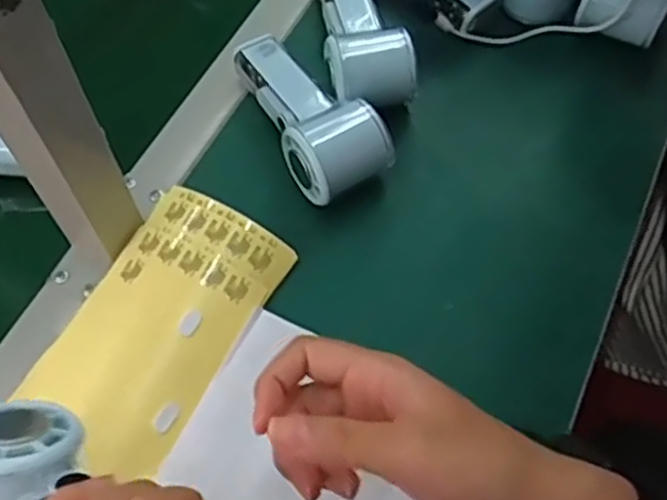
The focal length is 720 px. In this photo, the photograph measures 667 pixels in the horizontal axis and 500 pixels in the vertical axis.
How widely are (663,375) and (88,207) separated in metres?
0.543

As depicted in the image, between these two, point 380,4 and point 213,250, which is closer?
point 213,250

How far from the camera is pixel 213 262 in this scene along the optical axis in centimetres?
46.1

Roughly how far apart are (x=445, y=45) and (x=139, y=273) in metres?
0.295

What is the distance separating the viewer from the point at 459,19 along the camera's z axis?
574mm

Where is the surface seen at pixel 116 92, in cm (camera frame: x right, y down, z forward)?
(-17.9, -13.0, 57.3)

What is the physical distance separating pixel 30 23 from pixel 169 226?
0.583 feet

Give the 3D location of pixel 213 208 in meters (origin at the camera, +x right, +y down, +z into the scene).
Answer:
(-0.081, -0.028, 0.476)

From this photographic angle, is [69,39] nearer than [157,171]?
No

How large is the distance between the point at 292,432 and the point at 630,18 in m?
0.418

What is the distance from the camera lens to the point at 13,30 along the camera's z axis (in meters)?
0.315

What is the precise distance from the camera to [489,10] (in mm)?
575

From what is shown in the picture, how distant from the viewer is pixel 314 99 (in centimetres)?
51.2

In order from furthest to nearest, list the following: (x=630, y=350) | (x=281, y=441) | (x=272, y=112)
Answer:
(x=630, y=350) → (x=272, y=112) → (x=281, y=441)

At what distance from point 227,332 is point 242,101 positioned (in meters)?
0.188

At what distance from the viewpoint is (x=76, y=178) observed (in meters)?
0.406

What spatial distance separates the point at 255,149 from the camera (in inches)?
20.48

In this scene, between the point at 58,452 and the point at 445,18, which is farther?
the point at 445,18

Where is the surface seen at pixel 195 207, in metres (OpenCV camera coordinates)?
(-0.093, -0.029, 0.479)

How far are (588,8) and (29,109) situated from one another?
405 mm

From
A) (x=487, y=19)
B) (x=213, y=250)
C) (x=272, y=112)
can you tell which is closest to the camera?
(x=213, y=250)

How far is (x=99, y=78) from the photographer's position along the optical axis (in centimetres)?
57.1

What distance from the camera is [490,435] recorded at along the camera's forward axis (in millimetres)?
303
